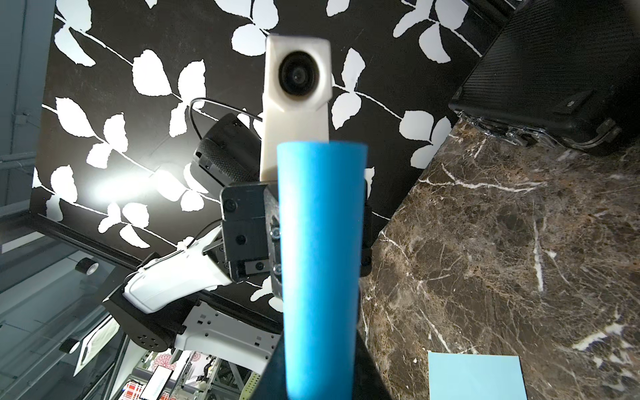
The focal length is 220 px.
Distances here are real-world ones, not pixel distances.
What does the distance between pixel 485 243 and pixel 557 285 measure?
0.325 ft

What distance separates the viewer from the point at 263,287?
76.6 cm

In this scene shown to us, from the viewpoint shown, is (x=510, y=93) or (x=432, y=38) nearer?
(x=510, y=93)

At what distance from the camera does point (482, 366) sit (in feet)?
0.876

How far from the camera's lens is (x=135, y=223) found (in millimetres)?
678

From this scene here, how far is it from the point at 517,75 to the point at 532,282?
0.281 m

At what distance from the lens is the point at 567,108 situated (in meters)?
0.243

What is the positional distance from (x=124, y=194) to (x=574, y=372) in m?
0.924

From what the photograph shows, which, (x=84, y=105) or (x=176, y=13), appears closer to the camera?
(x=176, y=13)

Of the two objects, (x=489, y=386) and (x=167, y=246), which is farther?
(x=167, y=246)

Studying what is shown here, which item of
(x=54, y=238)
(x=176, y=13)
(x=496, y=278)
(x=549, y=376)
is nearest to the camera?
(x=549, y=376)

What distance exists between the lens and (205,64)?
0.544m

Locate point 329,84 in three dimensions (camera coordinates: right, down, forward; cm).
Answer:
(0.6, -5.6, 11.2)

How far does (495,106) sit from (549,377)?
13.06 inches

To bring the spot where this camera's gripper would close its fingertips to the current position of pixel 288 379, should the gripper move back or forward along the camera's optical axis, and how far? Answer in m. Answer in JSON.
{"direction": "back", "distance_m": 0.038}

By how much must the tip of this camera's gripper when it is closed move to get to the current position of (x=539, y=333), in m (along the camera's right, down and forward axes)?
(0.232, 0.074, 0.139)

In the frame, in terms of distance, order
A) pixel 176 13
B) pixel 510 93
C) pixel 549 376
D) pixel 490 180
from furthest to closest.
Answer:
pixel 176 13 → pixel 490 180 → pixel 510 93 → pixel 549 376

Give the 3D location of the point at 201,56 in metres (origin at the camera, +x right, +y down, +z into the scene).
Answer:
(-0.279, -0.336, 0.538)

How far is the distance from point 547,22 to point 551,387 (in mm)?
446

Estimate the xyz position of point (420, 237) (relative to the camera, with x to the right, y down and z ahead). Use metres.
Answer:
(0.219, 0.063, 0.472)

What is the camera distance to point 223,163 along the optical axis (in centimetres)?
20.4

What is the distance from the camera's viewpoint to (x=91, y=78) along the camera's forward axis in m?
0.550

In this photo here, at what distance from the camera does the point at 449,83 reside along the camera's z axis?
1.832 ft

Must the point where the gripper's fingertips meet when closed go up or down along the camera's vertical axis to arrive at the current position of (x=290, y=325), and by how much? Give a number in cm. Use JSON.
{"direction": "up", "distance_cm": 2.5}

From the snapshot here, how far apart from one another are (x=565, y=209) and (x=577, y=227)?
2.6cm

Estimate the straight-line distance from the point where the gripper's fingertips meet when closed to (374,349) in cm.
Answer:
42.8

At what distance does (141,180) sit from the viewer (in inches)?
25.05
